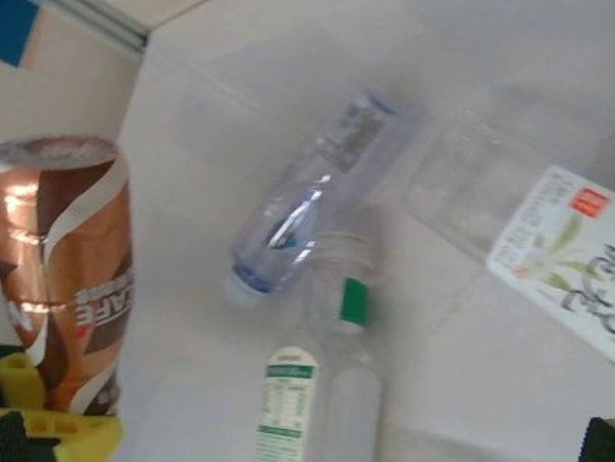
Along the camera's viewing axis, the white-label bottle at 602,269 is 9 in out.
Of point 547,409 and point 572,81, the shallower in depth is point 547,409.
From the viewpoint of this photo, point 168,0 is 30 in away.
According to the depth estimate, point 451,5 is 16 in from the camera.
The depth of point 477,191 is 14 in.
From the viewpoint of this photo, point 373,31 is 18 in away.
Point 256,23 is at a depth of 24 in.
